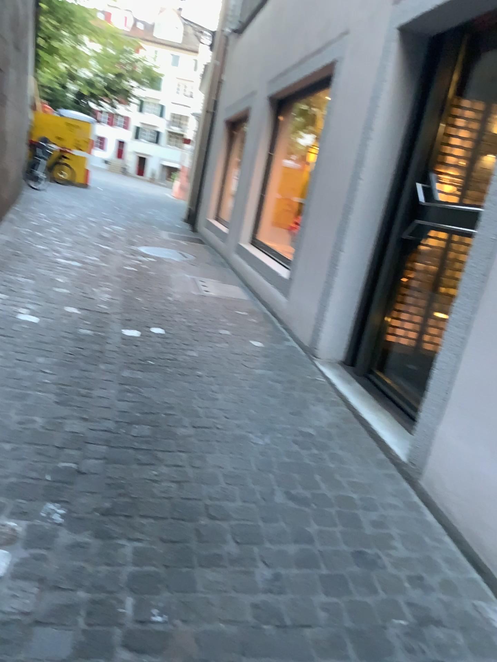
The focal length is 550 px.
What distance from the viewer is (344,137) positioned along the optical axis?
383 cm

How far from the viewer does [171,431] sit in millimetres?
2451

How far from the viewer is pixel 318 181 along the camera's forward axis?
4.38 m

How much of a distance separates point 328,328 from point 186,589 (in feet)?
7.60

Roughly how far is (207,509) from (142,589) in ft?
1.44

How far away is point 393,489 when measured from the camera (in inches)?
90.8

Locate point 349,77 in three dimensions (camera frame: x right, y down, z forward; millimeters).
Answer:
(728, -1761, 3924)

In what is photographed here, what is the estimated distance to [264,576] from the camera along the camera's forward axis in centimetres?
167

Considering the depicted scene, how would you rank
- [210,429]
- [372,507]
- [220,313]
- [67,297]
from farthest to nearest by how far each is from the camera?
[220,313] → [67,297] → [210,429] → [372,507]

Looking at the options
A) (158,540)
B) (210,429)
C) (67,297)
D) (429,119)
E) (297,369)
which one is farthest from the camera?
(67,297)

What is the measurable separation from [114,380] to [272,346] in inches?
54.9

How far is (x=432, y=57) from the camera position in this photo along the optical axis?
10.5 feet

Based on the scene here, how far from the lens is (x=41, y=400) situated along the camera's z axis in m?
2.49

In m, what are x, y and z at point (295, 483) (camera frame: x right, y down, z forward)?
(0.19, 0.65, 2.21)

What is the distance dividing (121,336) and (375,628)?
2.51m

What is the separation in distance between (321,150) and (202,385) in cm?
242

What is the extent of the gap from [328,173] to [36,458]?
297 centimetres

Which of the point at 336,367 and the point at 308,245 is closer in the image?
the point at 336,367

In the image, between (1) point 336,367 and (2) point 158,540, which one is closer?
(2) point 158,540

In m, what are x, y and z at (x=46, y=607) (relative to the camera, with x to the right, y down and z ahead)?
(-0.53, 0.74, 1.44)

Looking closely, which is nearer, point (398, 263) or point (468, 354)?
point (468, 354)

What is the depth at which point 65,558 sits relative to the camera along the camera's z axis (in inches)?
63.5

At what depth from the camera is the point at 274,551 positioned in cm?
179
